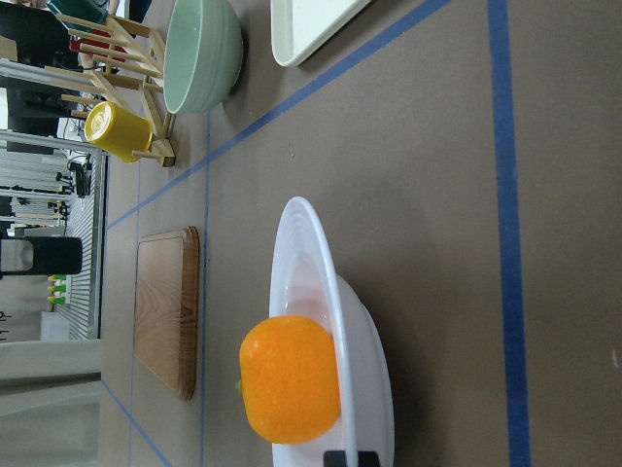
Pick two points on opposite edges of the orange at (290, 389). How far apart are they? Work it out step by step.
Physical size: about 5.5 cm
Edges: (282, 316), (296, 443)
Apparent size = sqrt((296 - 282)^2 + (443 - 316)^2) = 128 px
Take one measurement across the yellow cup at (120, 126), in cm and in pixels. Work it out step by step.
Physical size: about 6.6 cm
Edges: (108, 151), (128, 111)
Apparent size = sqrt((128 - 108)^2 + (151 - 111)^2) = 45 px
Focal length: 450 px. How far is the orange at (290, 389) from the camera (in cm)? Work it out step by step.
Distance = focal length * physical size / apparent size = 450 * 5.5 / 128 = 19.3 cm
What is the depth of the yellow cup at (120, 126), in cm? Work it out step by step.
Distance = focal length * physical size / apparent size = 450 * 6.6 / 45 = 66.0 cm
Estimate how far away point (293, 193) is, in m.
0.362
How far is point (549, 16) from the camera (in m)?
0.187
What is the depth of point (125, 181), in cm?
101.1
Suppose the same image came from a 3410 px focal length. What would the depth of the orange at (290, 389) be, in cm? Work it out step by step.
Distance = focal length * physical size / apparent size = 3410 * 5.5 / 128 = 146.5 cm
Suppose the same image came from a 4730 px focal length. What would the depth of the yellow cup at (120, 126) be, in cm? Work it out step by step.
Distance = focal length * physical size / apparent size = 4730 * 6.6 / 45 = 693.7 cm
